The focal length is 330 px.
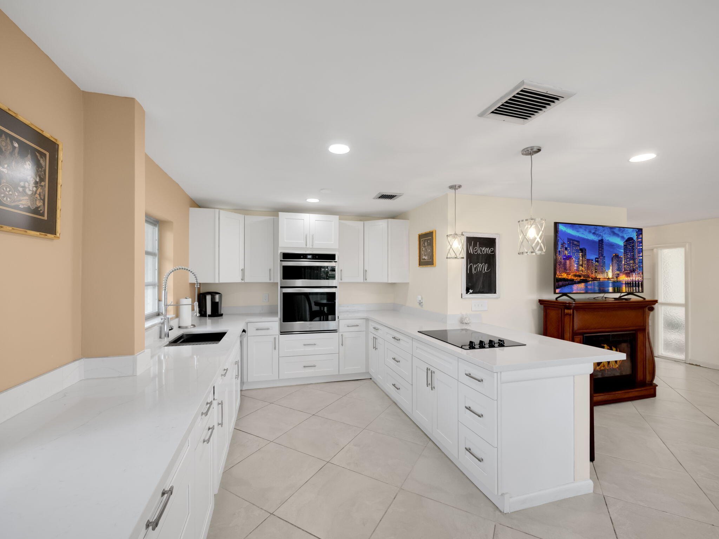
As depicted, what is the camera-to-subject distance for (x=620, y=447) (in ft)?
8.66

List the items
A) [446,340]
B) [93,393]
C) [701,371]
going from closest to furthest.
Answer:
1. [93,393]
2. [446,340]
3. [701,371]

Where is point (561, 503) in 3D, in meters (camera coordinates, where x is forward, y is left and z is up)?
(1.99, -1.24, -1.43)

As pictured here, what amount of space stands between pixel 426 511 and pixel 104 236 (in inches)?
91.9

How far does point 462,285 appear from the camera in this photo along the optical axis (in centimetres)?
353

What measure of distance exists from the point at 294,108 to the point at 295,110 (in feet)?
0.04

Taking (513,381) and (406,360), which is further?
(406,360)

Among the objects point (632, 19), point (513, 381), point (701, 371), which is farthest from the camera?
point (701, 371)

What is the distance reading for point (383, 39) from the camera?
1.26 metres

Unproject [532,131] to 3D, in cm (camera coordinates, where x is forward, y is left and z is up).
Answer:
(203, -108, 86)

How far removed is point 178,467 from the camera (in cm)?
113

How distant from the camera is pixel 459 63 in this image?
4.58ft

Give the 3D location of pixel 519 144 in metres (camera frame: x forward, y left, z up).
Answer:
(2.22, -1.09, 0.85)

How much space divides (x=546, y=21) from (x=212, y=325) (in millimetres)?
3497

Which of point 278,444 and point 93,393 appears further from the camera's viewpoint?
point 278,444

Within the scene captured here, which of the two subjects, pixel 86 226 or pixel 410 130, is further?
pixel 410 130

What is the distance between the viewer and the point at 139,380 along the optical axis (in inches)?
63.9

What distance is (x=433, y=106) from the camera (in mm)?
1753

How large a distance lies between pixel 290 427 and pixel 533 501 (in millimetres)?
1925

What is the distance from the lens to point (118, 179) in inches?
65.4

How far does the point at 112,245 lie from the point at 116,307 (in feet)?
1.04

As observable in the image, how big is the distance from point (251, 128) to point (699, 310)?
694cm

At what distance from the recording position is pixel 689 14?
1129mm
